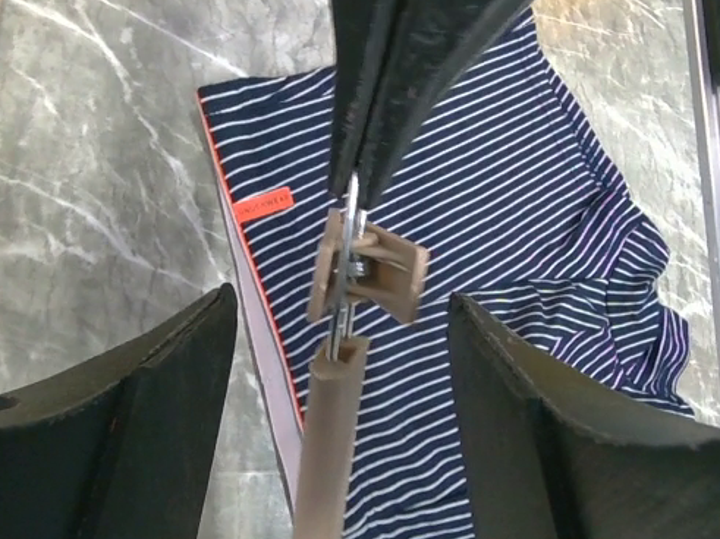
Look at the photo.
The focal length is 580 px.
would 0.07 meters of forward travel leave the gripper short of the fabric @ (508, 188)
Answer yes or no. Answer: Yes.
How far laterally do the gripper fingers have to travel to be aligned with the fabric? I need it in meters. Count right as positive. Answer: +0.088
